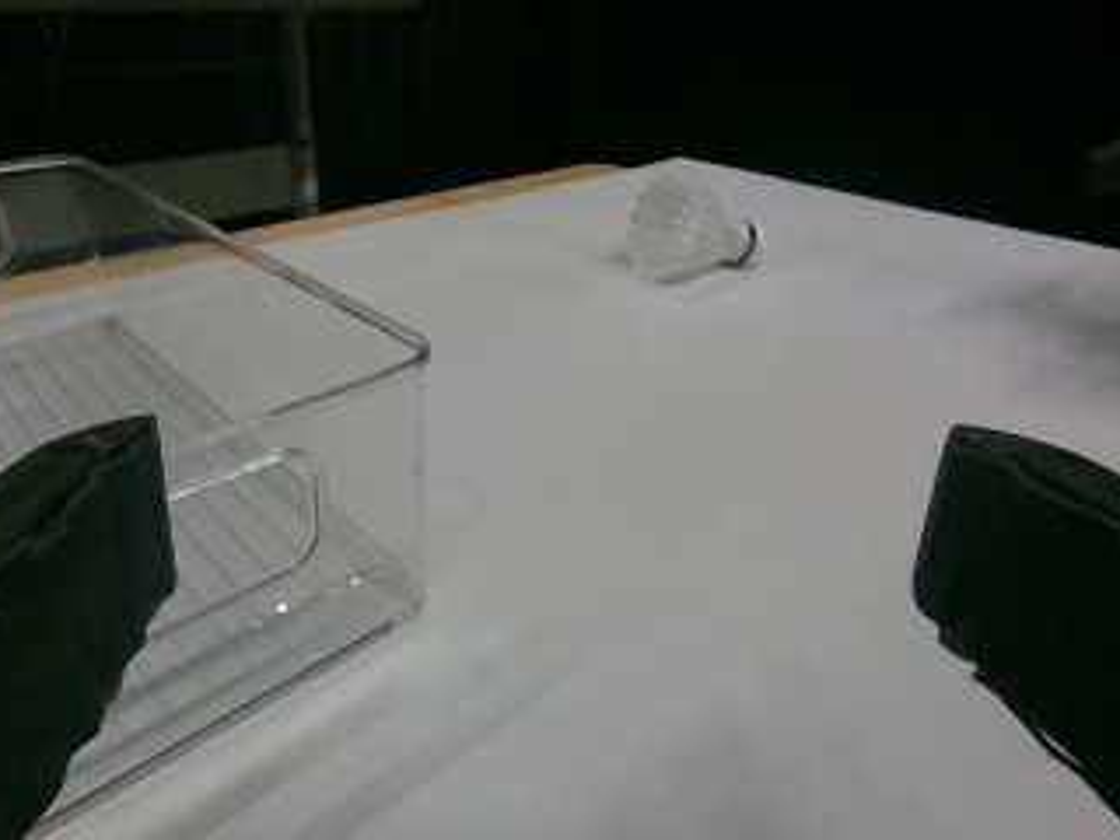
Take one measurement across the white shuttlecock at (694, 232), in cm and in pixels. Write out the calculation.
Actual span ≈ 5.6 cm
Edges: (657, 281), (718, 201)
Span in the image = √((718 − 657)² + (281 − 201)²) = 101 px
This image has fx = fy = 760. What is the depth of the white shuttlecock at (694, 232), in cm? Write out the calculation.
Distance from the camera = focal length × actual span ÷ span in the image = 760 × 5.6 ÷ 101 = 42.1 cm
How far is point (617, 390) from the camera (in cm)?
32.3
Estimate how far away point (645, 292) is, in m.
0.423
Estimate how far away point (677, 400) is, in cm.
31.6
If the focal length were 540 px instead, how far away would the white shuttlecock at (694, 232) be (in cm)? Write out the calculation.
Distance from the camera = focal length × actual span ÷ span in the image = 540 × 5.6 ÷ 101 = 29.9 cm
